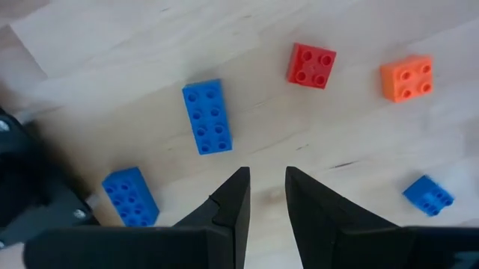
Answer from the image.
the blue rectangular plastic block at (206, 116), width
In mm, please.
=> 33 mm.
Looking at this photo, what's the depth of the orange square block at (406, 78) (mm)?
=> 207 mm.
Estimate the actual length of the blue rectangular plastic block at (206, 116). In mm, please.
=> 66 mm.
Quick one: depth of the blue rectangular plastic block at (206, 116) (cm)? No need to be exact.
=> 22 cm.
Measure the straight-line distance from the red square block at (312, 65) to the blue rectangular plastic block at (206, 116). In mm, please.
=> 100 mm.
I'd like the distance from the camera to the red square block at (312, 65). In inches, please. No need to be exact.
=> 8 in.
